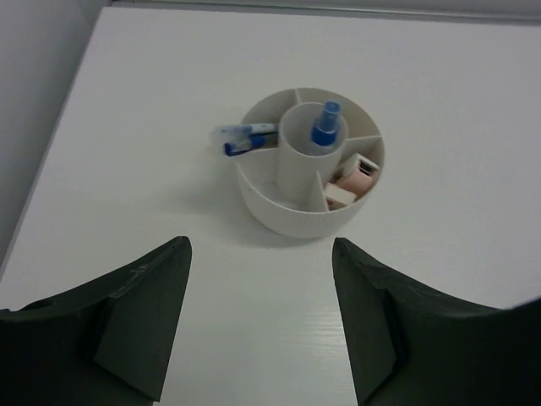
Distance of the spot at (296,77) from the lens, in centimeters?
48 cm

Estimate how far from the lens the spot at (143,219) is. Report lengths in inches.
15 in

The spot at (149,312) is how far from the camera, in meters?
0.10 m

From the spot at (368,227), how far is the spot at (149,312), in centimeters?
32 cm

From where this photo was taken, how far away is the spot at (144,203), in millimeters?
384 mm

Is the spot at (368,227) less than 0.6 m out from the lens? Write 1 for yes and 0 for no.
1

